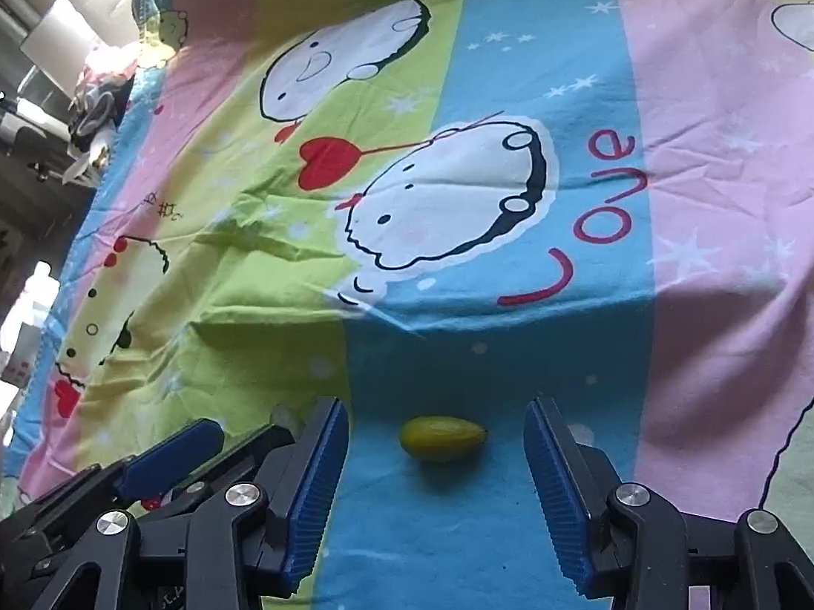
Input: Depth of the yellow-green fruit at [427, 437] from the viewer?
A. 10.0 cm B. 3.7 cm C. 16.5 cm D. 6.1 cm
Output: C. 16.5 cm
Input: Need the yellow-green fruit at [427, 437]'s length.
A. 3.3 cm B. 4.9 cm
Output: A. 3.3 cm
